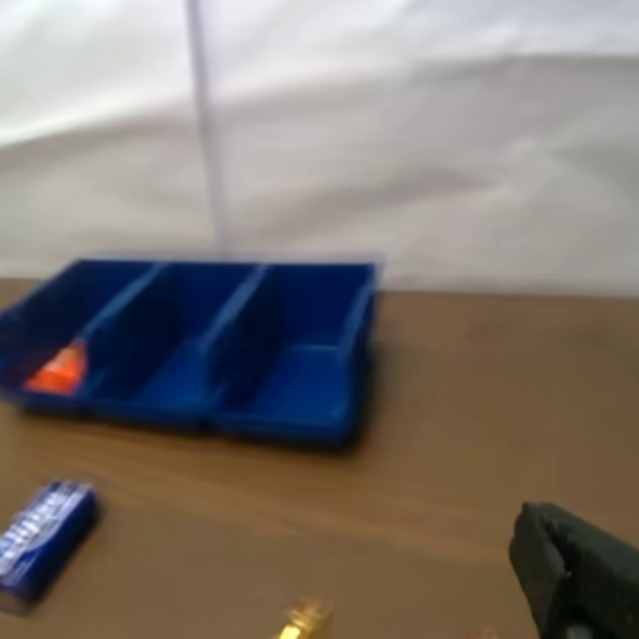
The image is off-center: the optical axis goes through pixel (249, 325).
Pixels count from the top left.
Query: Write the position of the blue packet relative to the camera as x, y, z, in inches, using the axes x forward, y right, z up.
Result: (12.7, -4.9, -5.1)
